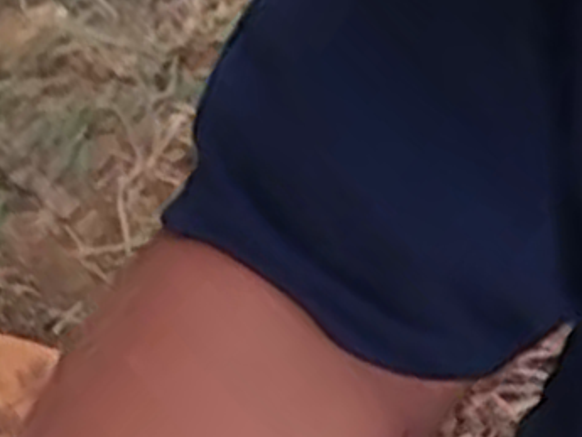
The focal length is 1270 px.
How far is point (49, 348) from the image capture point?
0.815m

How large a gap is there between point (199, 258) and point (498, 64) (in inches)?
4.04

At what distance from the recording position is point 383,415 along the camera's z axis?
35.0cm

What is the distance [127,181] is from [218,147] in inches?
22.06

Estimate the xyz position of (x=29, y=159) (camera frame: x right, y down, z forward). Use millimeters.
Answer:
(-195, -45, 940)

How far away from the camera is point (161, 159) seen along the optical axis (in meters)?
0.917

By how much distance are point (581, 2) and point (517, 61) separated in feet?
0.081

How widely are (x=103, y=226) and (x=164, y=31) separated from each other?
0.204 metres

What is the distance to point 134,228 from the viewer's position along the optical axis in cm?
89.0

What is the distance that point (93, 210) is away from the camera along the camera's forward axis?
89.8 centimetres

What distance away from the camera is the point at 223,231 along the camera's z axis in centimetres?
35.6

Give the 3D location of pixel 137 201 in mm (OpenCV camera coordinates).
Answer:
(-109, -12, 900)

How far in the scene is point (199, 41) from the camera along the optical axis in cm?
97.8

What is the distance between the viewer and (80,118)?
0.971 m

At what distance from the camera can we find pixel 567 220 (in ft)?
0.988

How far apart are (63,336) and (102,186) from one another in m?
0.129

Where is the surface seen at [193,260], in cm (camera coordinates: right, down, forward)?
(-2.7, 1.2, 35.2)
